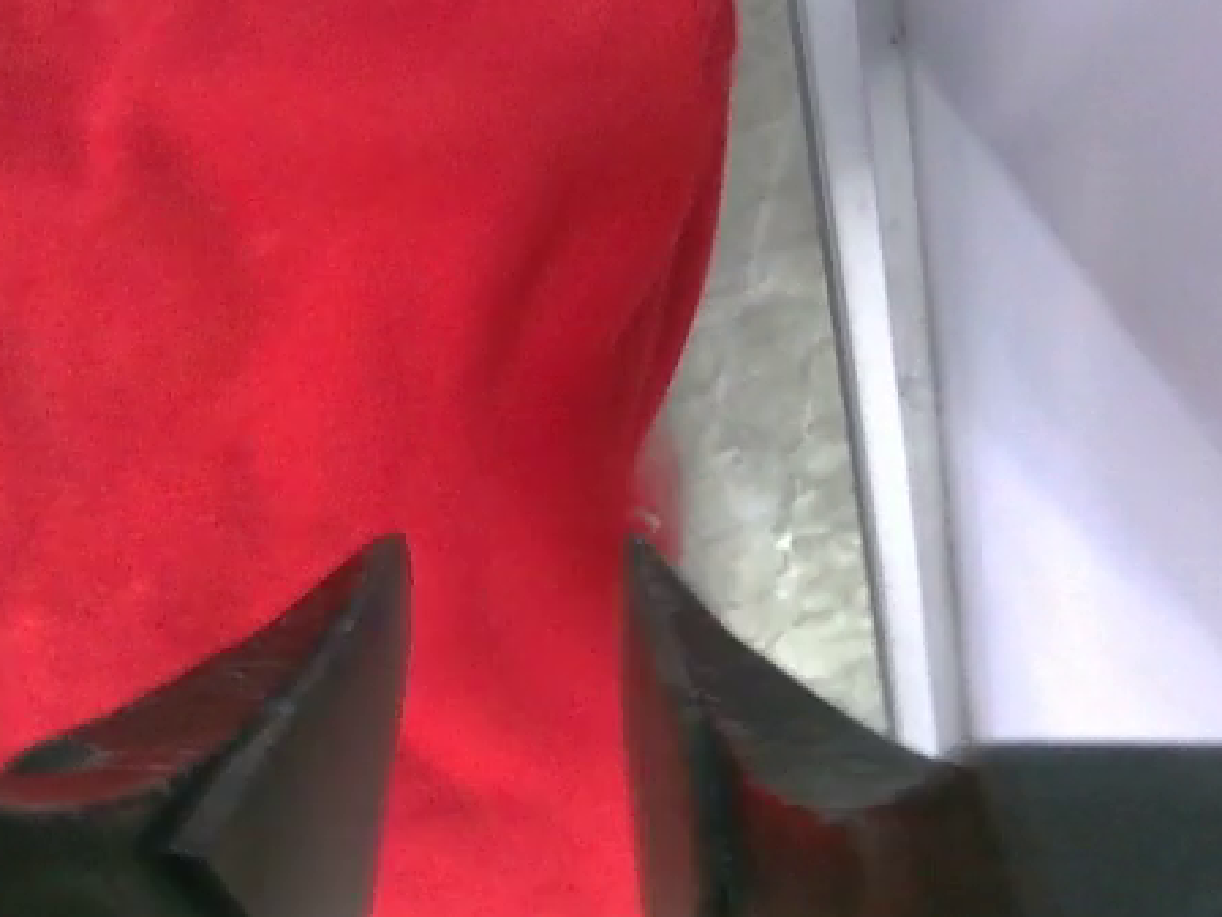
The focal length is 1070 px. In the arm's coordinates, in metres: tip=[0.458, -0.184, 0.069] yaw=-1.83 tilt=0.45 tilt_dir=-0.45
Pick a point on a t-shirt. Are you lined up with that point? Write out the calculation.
T-shirt: pixel (63, 273)
Going straight down, the gripper lands at: (497, 443)
Gap right in the image ≈ -0.066 m
Gap up in the image ≈ 0.032 m
Image right, in the arm's axes = (cos(yaw), sin(yaw)) = (cos(-1.83), sin(-1.83)) = (-0.256, -0.967)
Image up, in the arm's axes = (-sin(yaw), cos(yaw)) = (0.967, -0.256)
Move = gap right × image right + gap up × image up = -0.066 × (-0.256, -0.967) + 0.032 × (0.967, -0.256) = (0.048, 0.056) m
New position = tip + move = (0.458, -0.184) + (0.048, 0.056) = (0.506, -0.128) m
Distance to move = √(0.048² + 0.056²) = 0.074 m
Lined up (within 0.02 m)? 0.074 ≥ 0.02, so no
